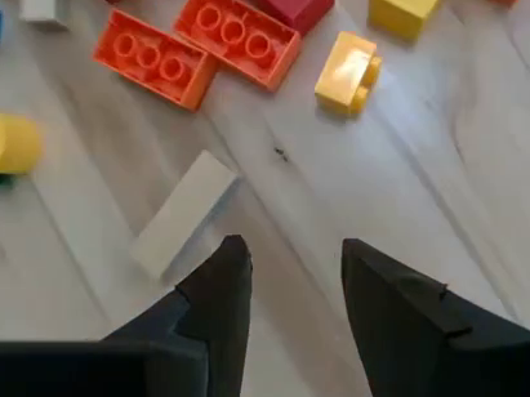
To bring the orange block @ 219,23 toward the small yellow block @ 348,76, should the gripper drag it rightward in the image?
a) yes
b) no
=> a)
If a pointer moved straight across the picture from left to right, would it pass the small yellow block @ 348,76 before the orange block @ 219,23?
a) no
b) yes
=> a)
